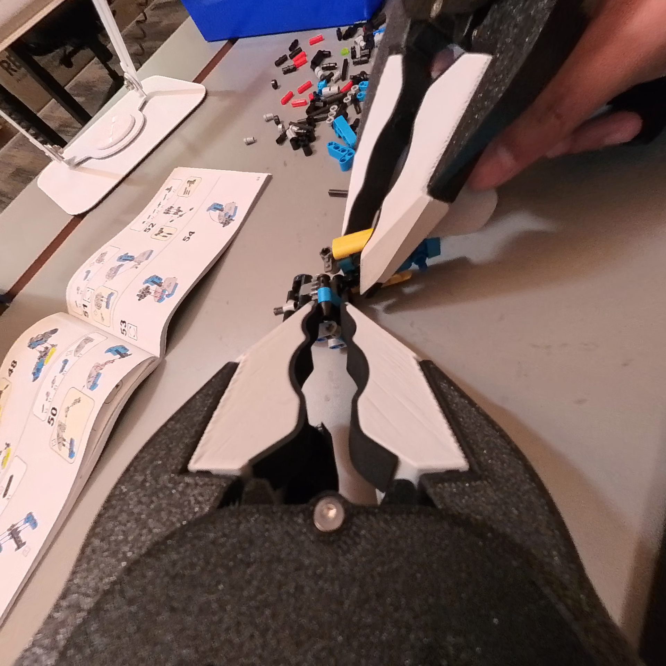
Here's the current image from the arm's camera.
Q1. Does the spot at (658, 238) fall at a range of less than 30 centimeters from the camera?
A1. Yes

Q2. Is the spot at (599, 4) or the spot at (55, 189) the nearer one?
A2. The spot at (599, 4) is in front.

Q3. Along the viewing direction, how far away is the spot at (655, 9)? Roughly is fine.
A3. About 8 centimeters from the camera.

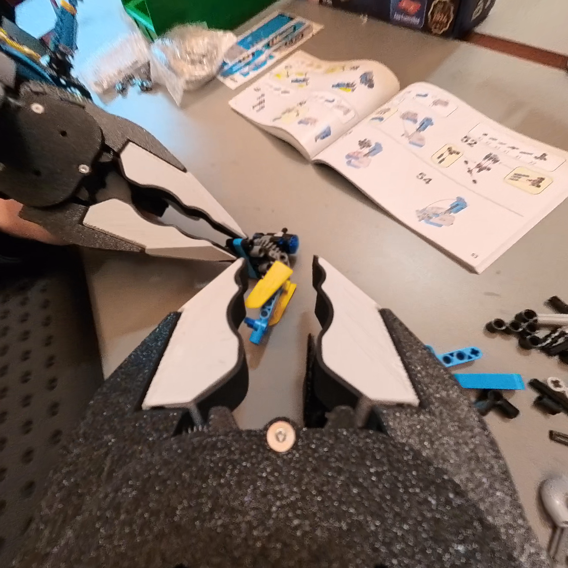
Q4. Does the spot at (397, 84) fall at a range of less than 18 centimeters from the camera?
A4. No

Q5. Is the spot at (417, 143) or the spot at (85, 66) the nearer one?
A5. The spot at (417, 143) is in front.

Q6. Along the viewing direction, how far away is the spot at (537, 214)? Roughly is fine.
A6. About 17 centimeters from the camera.

